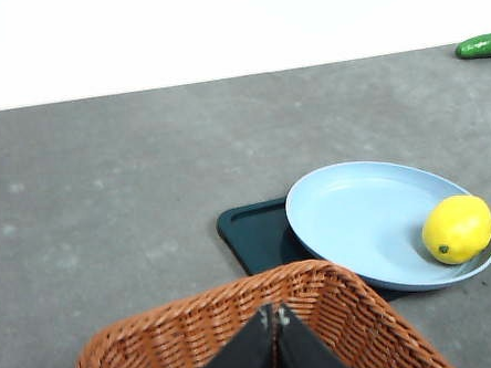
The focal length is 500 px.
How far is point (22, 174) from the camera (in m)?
0.548
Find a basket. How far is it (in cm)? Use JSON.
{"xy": [142, 356], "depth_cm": 31.5}
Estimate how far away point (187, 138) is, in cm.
64.2
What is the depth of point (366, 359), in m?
0.340
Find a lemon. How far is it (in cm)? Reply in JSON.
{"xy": [459, 227], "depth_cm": 44.6}
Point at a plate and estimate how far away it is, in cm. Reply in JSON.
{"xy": [358, 213], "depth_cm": 53.1}
